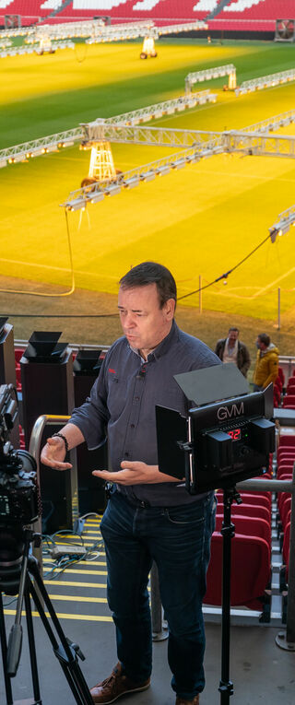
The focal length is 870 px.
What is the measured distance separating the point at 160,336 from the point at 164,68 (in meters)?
61.8

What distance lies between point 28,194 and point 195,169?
7986mm

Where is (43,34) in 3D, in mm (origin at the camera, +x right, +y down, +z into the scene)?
(-7923, -24296, 66500)

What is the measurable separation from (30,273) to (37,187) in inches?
403

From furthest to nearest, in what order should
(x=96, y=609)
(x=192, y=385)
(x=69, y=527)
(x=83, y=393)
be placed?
(x=83, y=393)
(x=69, y=527)
(x=96, y=609)
(x=192, y=385)

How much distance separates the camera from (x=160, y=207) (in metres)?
30.5

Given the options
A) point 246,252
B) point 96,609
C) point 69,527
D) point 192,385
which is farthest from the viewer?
point 246,252

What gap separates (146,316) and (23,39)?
81012mm

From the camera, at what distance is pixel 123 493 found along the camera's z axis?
12.5ft

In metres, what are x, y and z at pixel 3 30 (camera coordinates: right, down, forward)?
(-11.41, -25.46, 68.88)

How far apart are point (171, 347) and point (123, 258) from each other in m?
21.4

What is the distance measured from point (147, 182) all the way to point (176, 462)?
32301mm

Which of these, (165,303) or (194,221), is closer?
(165,303)

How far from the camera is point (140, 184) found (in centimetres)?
3469

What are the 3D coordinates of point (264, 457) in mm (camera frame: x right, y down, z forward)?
(452, 407, 3371)

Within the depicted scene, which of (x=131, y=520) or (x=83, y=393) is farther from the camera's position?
(x=83, y=393)

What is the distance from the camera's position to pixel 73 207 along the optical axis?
24.6 metres

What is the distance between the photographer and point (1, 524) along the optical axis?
353 centimetres

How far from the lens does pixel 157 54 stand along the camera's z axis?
68312mm

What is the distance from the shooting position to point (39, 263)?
82.2 ft

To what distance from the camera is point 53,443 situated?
12.3ft

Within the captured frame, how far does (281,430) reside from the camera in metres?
11.2
